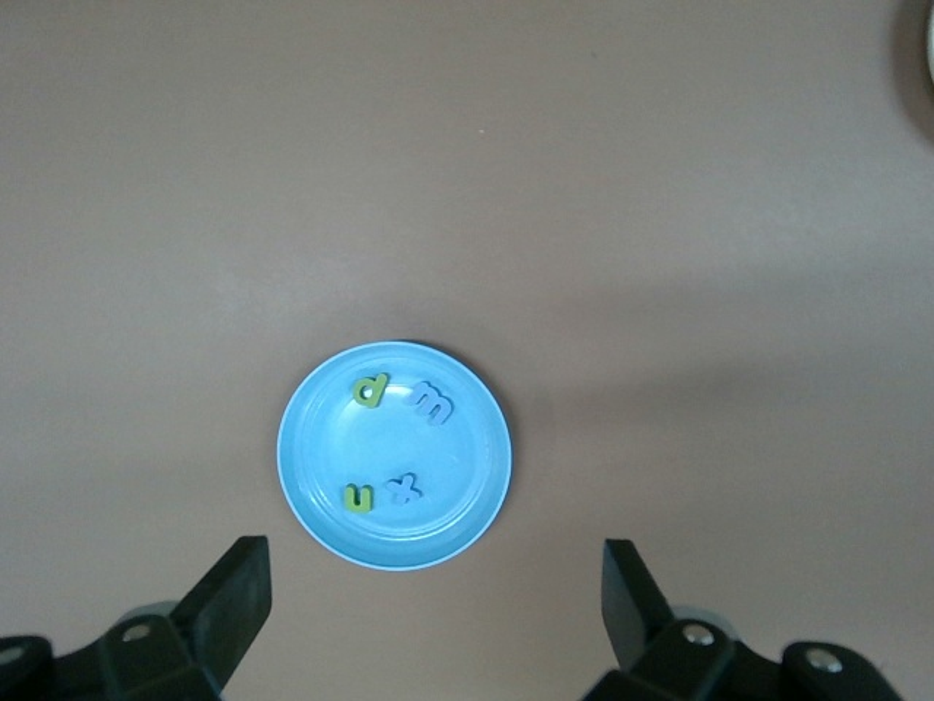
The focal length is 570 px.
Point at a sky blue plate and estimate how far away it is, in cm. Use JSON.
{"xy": [397, 451], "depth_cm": 49.9}
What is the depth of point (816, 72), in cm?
45.8
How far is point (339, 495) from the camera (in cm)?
50.3
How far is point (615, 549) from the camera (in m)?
0.14
